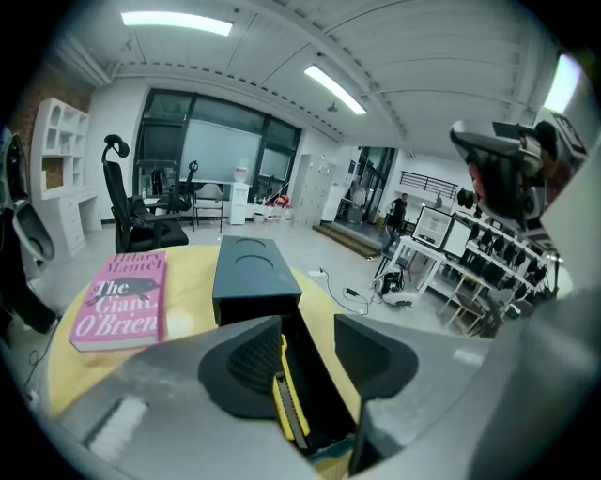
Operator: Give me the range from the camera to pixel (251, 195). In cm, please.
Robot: roughly 316.0 cm
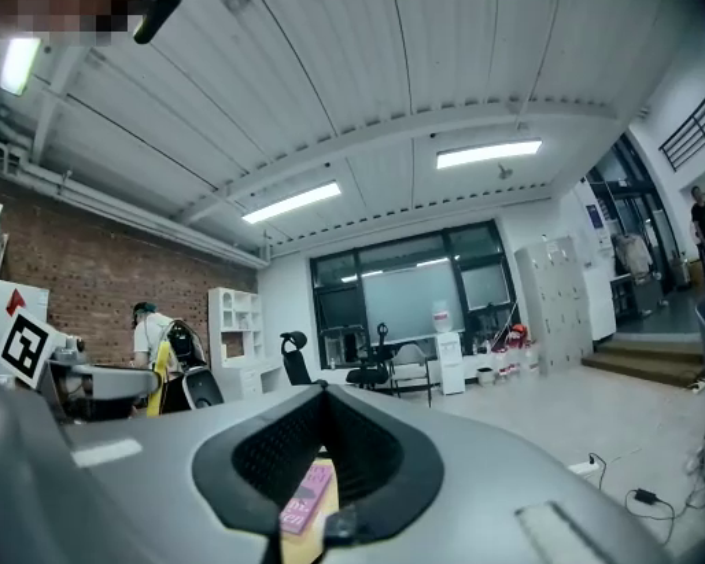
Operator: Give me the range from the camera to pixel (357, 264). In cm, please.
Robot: roughly 384.7 cm
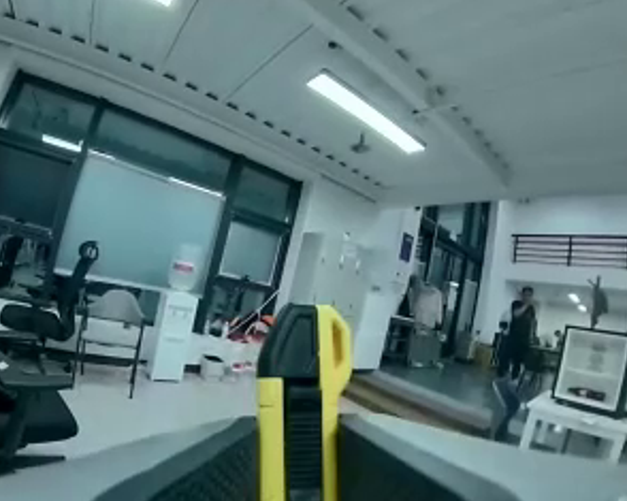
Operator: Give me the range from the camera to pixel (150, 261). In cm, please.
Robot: roughly 315.0 cm
